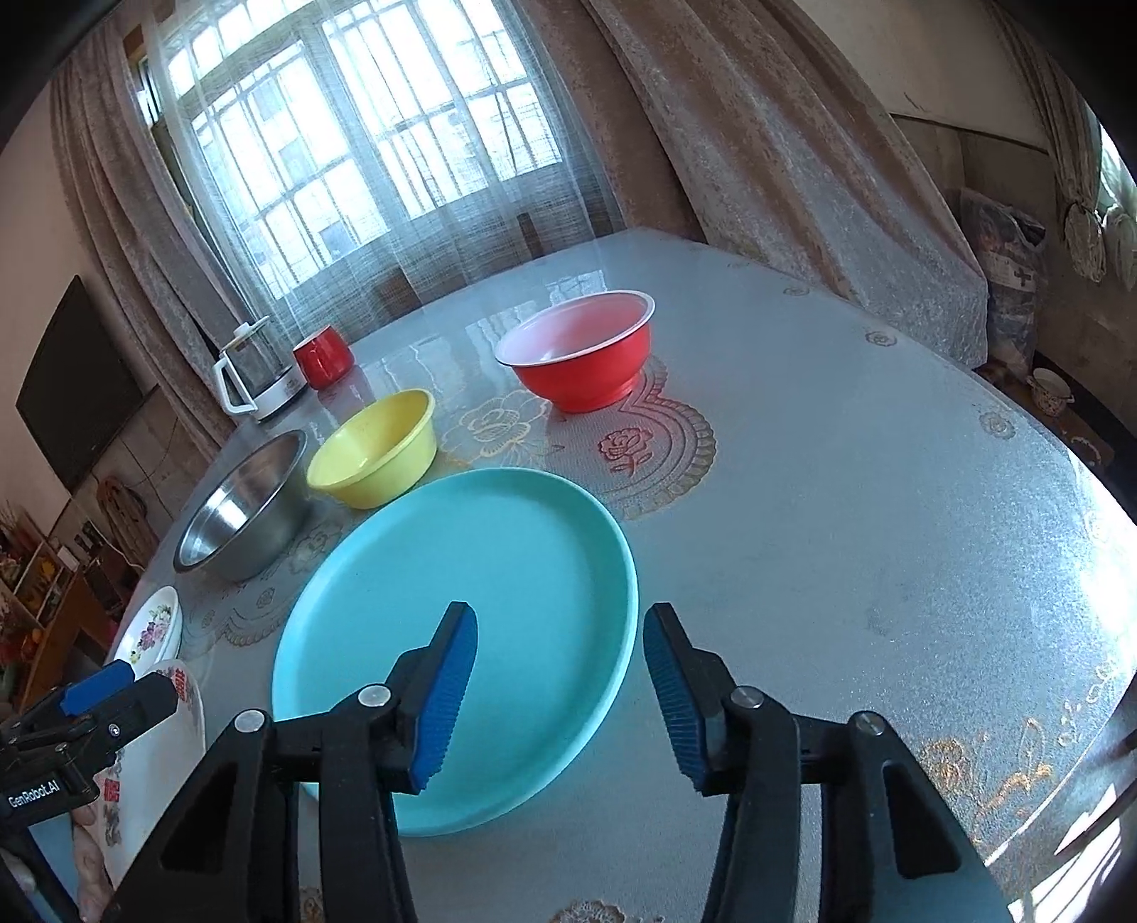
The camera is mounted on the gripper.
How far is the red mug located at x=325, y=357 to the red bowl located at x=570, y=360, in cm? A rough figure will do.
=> 54
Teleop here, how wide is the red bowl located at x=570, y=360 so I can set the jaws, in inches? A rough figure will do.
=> 3
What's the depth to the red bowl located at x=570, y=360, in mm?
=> 247
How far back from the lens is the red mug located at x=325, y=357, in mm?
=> 601
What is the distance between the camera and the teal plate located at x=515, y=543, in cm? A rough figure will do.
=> 23
